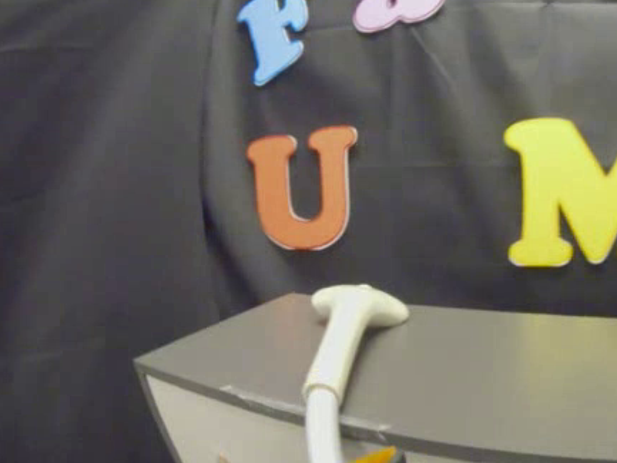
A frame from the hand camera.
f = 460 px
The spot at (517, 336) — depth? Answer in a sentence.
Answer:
The range from the camera to the spot at (517, 336) is 45.6 cm.
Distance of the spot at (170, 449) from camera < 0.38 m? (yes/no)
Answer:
no
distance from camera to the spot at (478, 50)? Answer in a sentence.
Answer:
The spot at (478, 50) lies at roughly 81.5 cm from the camera.
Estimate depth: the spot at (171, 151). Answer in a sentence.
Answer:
Looking through the camera, the spot at (171, 151) is about 118.2 cm away.
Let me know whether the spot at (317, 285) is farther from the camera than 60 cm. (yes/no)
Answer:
yes
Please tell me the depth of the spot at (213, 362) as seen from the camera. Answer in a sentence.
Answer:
The distance from the camera to the spot at (213, 362) is 48.6 cm.
